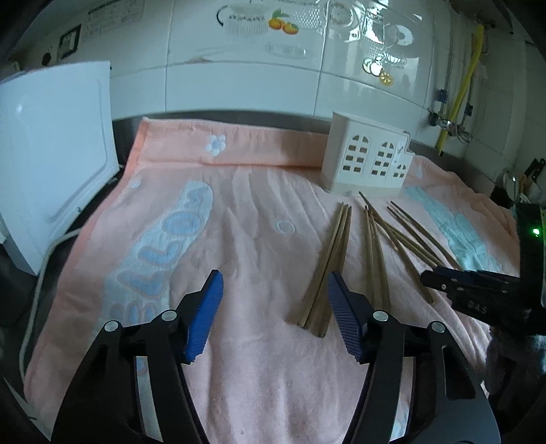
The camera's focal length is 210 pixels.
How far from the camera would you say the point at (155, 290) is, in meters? roughly 0.174 meters
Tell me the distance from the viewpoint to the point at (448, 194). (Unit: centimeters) roughly 47.6 centimeters
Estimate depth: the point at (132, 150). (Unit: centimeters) roughly 33.6 centimeters
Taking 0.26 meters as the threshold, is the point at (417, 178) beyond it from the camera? yes
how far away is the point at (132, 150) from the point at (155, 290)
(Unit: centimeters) roughly 31.5 centimeters
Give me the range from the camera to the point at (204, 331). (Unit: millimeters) roughly 80 millimeters
